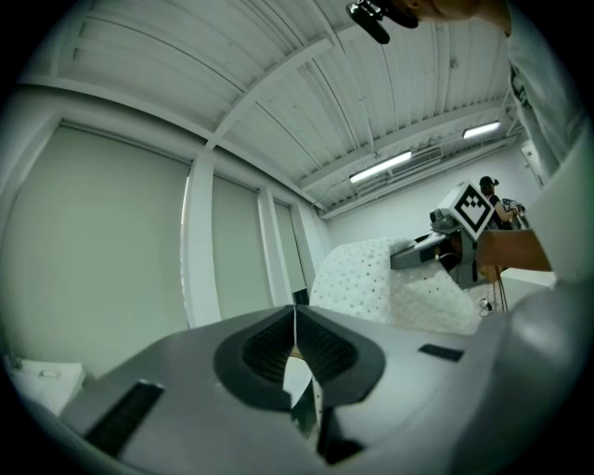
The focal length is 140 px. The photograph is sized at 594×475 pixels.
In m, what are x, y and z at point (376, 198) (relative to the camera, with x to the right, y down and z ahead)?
(1.972, -0.972, 3.069)

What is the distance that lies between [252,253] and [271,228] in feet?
1.349

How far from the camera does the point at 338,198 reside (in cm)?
346.8

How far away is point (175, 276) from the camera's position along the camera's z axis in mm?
849

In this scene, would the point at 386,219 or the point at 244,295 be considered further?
the point at 386,219

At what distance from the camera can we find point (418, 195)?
2.539m

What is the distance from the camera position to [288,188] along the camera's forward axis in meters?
2.472

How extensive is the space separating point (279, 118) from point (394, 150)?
2094mm

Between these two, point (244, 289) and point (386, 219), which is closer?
point (244, 289)

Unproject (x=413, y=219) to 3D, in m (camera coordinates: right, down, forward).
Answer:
(2.646, -0.415, 2.585)

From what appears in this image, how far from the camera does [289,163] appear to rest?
205.5cm

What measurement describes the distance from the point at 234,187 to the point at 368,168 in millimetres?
2080

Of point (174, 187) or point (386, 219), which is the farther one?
point (386, 219)

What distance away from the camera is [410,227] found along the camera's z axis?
261.1 centimetres

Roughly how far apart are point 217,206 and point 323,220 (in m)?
2.709

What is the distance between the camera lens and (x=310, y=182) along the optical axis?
234.9 centimetres

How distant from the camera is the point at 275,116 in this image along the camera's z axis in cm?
128.0

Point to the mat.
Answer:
(371, 277)
